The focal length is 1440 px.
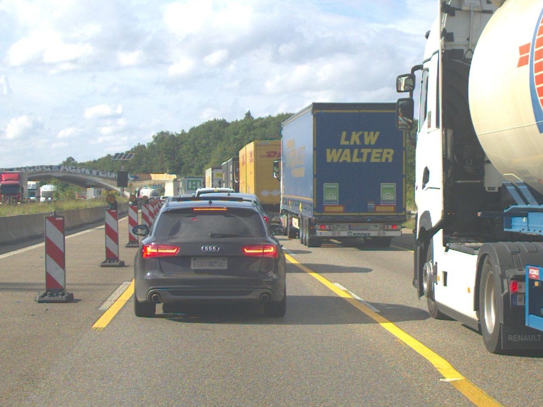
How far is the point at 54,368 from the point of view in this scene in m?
12.4

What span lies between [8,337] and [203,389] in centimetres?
459

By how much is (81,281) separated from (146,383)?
1321cm

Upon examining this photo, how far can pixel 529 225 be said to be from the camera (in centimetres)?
1526

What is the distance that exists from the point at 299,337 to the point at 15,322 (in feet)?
12.0

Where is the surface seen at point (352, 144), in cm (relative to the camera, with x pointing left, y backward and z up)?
(-219, -3935, 160)

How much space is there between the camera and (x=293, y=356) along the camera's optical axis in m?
13.5

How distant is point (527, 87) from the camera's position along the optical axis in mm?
12449

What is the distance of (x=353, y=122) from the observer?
3931cm

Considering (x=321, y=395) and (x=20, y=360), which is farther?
(x=20, y=360)

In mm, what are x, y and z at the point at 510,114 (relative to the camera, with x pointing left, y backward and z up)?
(-2189, -13347, 812)

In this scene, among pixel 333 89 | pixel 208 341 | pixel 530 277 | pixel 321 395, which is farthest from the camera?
pixel 333 89

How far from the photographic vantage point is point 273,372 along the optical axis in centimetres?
1238

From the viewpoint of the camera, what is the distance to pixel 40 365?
501 inches

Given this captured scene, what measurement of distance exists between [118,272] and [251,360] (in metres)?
14.4

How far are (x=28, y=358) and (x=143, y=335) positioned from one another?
2.58m

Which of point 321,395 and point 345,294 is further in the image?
point 345,294

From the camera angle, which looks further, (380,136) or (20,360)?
(380,136)

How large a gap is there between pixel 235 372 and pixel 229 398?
4.92ft

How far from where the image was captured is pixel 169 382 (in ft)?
38.1

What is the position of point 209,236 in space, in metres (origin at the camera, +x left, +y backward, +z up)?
(0.73, -16.87, -0.38)

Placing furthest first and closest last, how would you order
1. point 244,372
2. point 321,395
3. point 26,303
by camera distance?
point 26,303 → point 244,372 → point 321,395

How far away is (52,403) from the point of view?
10.4 metres
